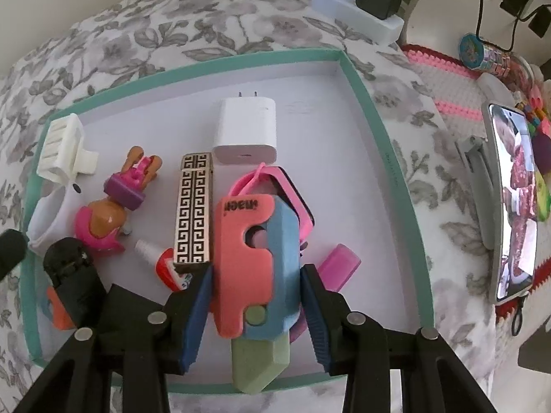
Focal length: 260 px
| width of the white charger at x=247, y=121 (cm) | 4 |
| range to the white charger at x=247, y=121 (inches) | 6 |
